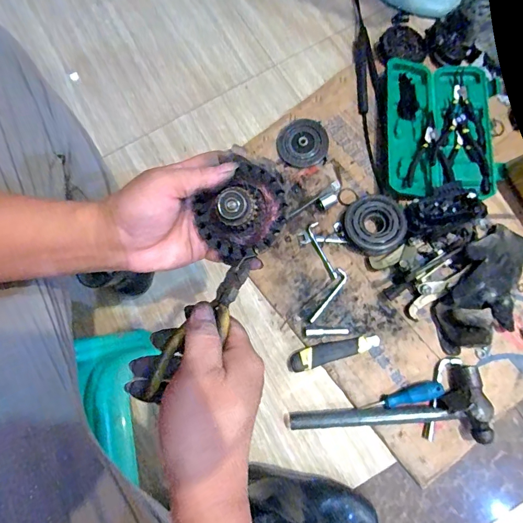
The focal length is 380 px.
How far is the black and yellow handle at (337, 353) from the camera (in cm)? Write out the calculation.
Opposite edges: (288, 365), (377, 336)
True span parallel to the image plane ~ 16.8 cm
Apparent span = sqrt((377 - 288)**2 + (365 - 336)**2) = 94 px
Distance = focal length * true span / apparent span = 380 * 16.8 / 94 = 67.9 cm
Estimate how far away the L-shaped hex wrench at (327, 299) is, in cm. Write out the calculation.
Opposite edges: (341, 269), (311, 323)
True span parallel to the image plane ~ 11.6 cm
Apparent span = sqrt((341 - 311)**2 + (323 - 269)**2) = 62 px
Distance = focal length * true span / apparent span = 380 * 11.6 / 62 = 71.1 cm
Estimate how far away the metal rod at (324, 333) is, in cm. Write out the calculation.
Opposite edges: (304, 332), (349, 331)
True span parallel to the image plane ~ 8.0 cm
Apparent span = sqrt((349 - 304)**2 + (332 - 331)**2) = 45 px
Distance = focal length * true span / apparent span = 380 * 8.0 / 45 = 67.6 cm
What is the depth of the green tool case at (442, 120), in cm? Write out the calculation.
Opposite edges: (419, 63), (419, 198)
True span parallel to the image plane ~ 26.7 cm
Apparent span = 198 - 63 = 135 px
Distance = focal length * true span / apparent span = 380 * 26.7 / 135 = 75.2 cm
